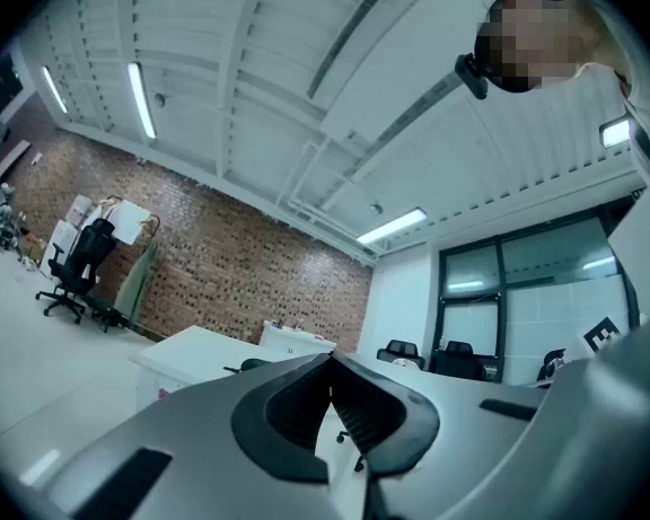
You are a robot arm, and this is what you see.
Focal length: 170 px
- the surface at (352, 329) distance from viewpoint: 3.00 m.
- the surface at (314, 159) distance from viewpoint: 1.78 m.
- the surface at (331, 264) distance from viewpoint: 3.12 m.
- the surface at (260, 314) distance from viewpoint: 2.36 m.
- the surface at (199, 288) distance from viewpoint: 2.05 m.
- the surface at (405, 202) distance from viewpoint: 2.31 m.
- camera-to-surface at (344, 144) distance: 1.79 m.
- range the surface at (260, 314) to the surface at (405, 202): 2.69 m.
